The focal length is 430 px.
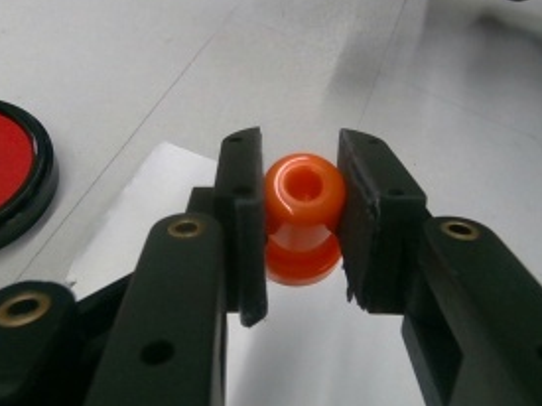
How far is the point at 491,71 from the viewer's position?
0.876 feet

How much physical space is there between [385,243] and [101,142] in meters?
0.145

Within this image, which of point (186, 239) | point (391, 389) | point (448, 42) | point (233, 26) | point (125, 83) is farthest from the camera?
point (448, 42)

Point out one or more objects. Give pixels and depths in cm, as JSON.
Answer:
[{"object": "orange stamp", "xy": [304, 217], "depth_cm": 9.4}]

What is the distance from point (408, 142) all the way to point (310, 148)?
54 mm

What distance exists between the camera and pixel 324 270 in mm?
103

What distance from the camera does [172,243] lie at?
2.75 inches

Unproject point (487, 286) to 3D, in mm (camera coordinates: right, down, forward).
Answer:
(31, 12, 60)

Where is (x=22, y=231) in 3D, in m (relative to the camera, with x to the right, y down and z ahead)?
(-0.090, 0.010, 0.154)

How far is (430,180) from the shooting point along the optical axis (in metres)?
0.207

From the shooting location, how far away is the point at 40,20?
0.715 feet

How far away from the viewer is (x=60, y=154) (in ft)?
0.580

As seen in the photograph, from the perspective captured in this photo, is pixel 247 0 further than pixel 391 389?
Yes

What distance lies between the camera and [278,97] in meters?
0.219

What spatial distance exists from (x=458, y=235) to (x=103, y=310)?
6.1 centimetres

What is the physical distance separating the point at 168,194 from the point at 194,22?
11.6cm

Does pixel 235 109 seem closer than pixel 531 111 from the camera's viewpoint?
Yes

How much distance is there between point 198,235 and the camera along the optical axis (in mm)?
72
